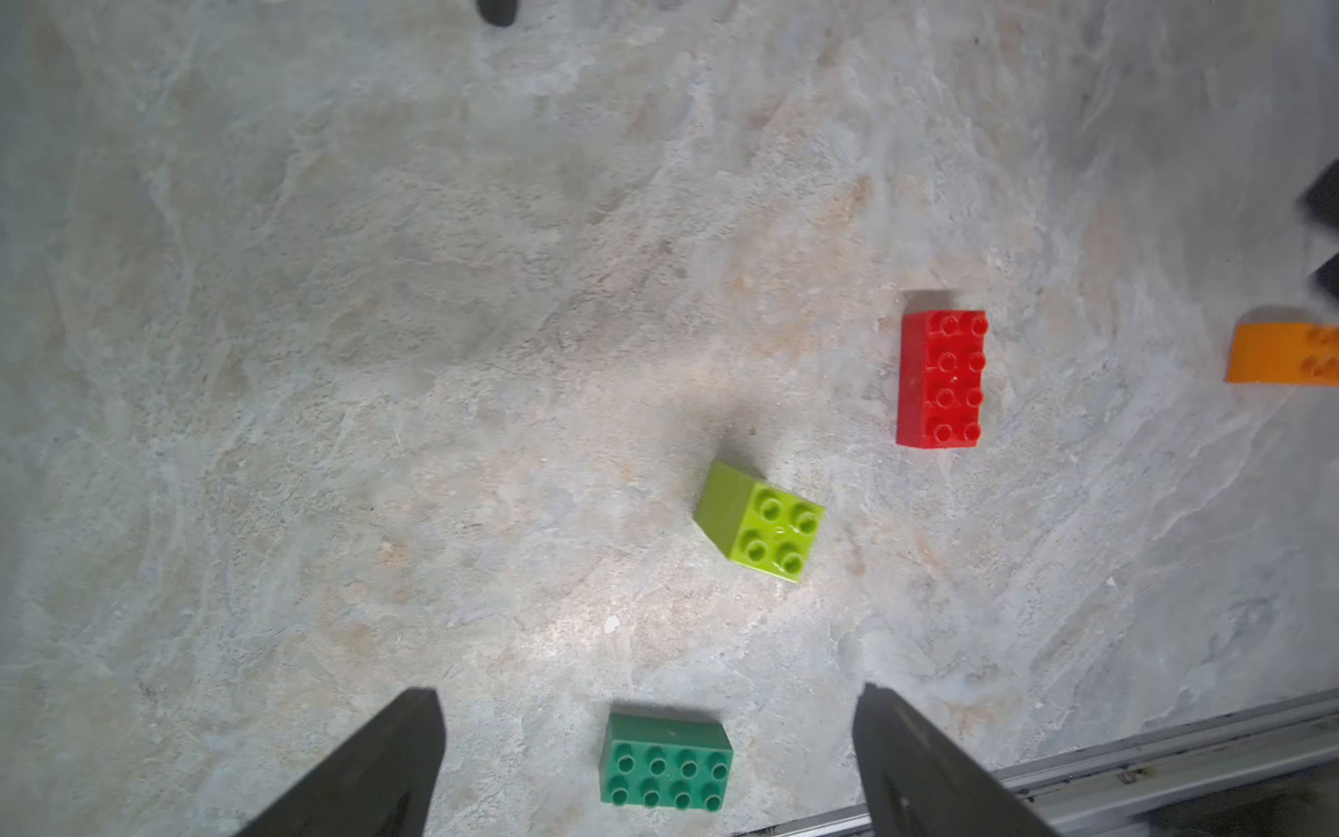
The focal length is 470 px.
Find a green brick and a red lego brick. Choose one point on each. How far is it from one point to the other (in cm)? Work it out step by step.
Green brick: pixel (760, 524), depth: about 18.0 cm
Red lego brick: pixel (941, 335), depth: about 22.4 cm
Gap across the image: about 12.4 cm
Depth gap = 22.4 - 18.0 = 4.4 cm
Distance = sqrt(gap across the image^2 + depth gap^2) = sqrt(12.4^2 + 4.4^2) = 13.2 cm
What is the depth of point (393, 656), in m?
0.22
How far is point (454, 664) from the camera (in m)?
0.22
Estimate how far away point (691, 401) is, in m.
0.23
